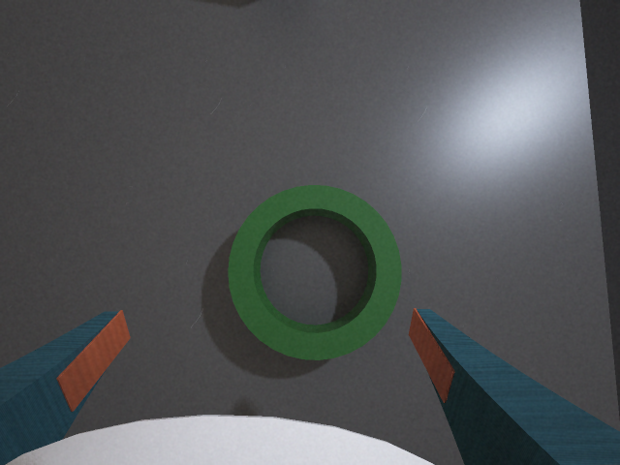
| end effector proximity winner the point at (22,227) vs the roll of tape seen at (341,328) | the roll of tape seen at (341,328) |
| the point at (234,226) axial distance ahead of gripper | 10 cm |
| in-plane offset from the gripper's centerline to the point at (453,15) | right by 14 cm and up by 15 cm |
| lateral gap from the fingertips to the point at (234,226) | left by 4 cm |
